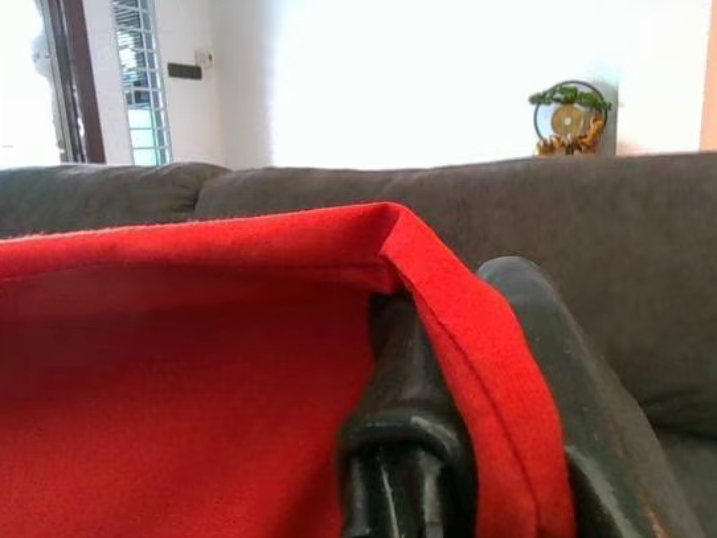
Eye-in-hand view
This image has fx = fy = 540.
distance between the spot at column 274, row 258 and the red hem located at column 490, row 384 ... 33 millimeters
depth reading for the spot at column 164, row 395 ... 108 millimeters
3D dist the spot at column 207, row 401 to the spot at column 164, row 395 ... 9 millimeters
range to the red hem located at column 490, row 384 ... 57 millimeters
the spot at column 634, row 337 depth ... 401 millimeters
